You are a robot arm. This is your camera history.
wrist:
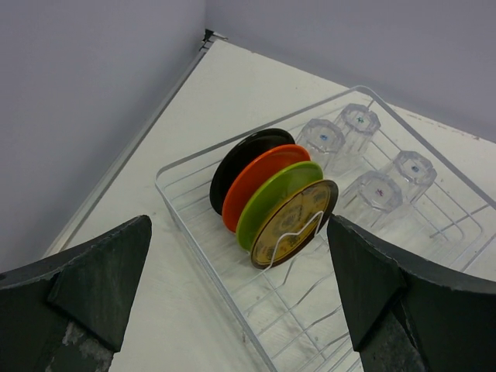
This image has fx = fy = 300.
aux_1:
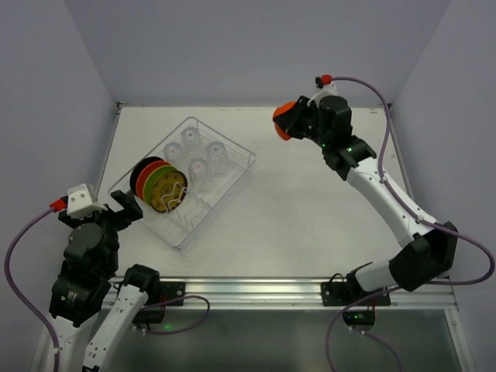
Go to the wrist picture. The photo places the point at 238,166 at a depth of 0.373 meters.
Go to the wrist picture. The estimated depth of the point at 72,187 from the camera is 0.440 meters.
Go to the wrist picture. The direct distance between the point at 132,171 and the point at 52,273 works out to 0.430 meters.
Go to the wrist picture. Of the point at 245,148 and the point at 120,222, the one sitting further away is the point at 120,222.
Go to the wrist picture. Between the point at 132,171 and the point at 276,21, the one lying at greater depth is the point at 276,21.
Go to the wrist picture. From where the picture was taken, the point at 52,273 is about 0.081 meters away.
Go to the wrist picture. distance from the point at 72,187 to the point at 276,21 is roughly 0.533 meters
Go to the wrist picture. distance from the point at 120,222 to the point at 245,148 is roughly 0.218 meters
